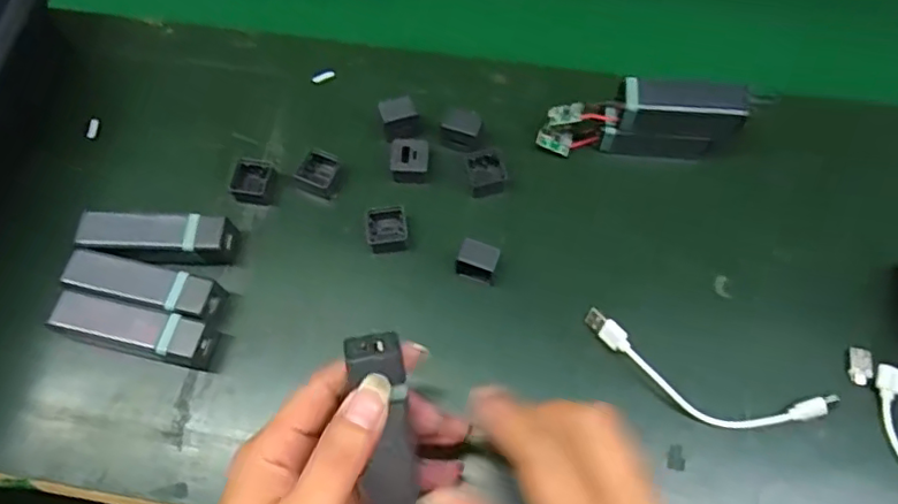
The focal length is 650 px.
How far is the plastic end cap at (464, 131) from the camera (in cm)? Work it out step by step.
Edges: (439, 127), (483, 126)
Actual span ≈ 2.9 cm
Apparent span = √((483 − 439)² + (127 − 126)²) = 44 px
Distance from the camera = focal length × actual span / apparent span = 650 × 2.9 / 44 = 42.8 cm
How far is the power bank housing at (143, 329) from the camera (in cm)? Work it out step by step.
Edges: (53, 308), (217, 347)
Actual span ≈ 10.0 cm
Apparent span = √((217 − 53)² + (347 − 308)²) = 169 px
Distance from the camera = focal length × actual span / apparent span = 650 × 10.0 / 169 = 38.5 cm
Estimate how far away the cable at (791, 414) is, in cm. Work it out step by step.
Edges: (584, 320), (830, 408)
Actual span ≈ 15.0 cm
Apparent span = √((830 − 584)² + (408 − 320)²) = 261 px
Distance from the camera = focal length × actual span / apparent span = 650 × 15.0 / 261 = 37.4 cm
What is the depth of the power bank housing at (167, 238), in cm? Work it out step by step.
Edges: (74, 237), (240, 240)
Actual span ≈ 10.4 cm
Apparent span = √((240 − 74)² + (240 − 237)²) = 166 px
Distance from the camera = focal length × actual span / apparent span = 650 × 10.4 / 166 = 40.7 cm
